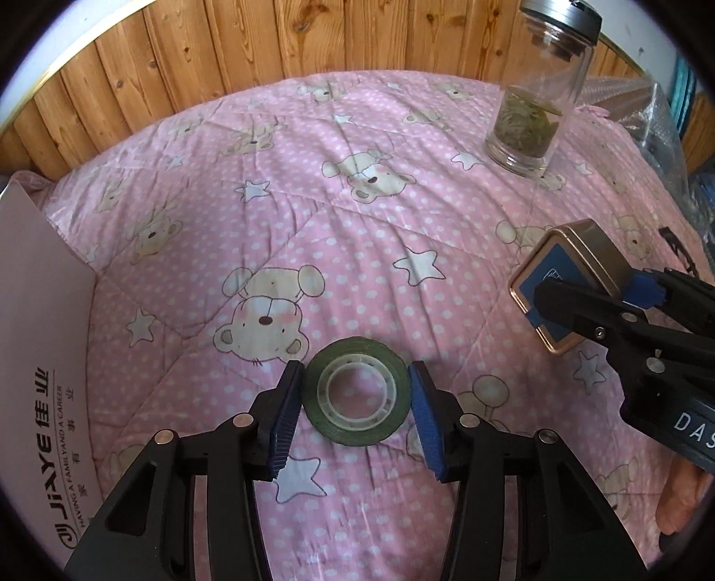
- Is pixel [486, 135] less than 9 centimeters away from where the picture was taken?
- No.
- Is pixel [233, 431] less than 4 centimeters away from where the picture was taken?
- No.
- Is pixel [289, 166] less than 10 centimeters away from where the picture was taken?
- No.
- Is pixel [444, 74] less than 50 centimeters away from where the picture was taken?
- Yes.
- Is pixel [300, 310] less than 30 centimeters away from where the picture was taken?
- Yes.
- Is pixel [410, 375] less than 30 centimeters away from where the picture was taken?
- Yes.
